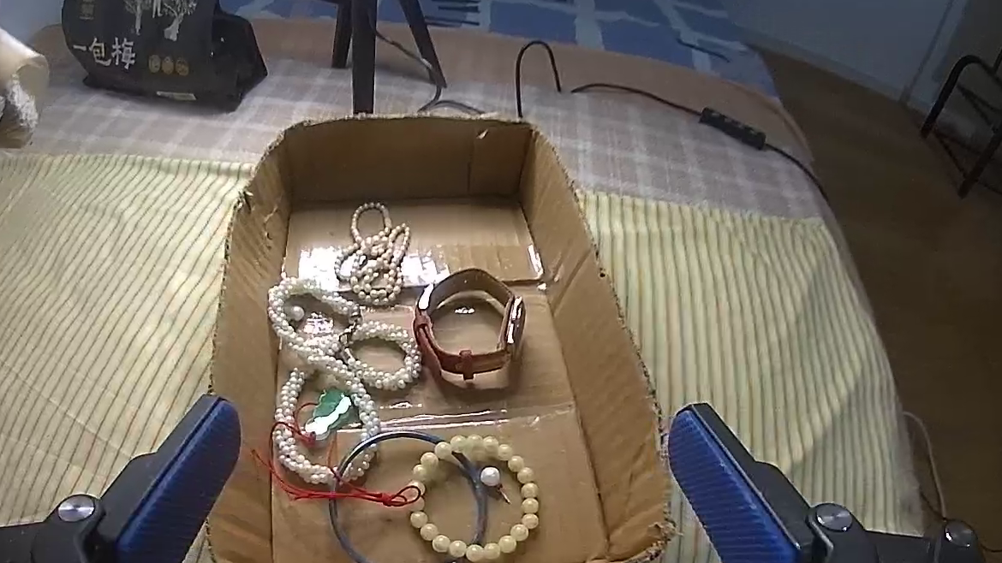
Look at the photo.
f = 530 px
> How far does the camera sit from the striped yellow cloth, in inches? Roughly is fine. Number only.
9
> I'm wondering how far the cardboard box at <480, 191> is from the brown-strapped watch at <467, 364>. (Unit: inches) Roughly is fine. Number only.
6
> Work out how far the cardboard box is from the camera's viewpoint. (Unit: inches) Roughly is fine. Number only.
14
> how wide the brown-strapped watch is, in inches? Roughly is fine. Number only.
2
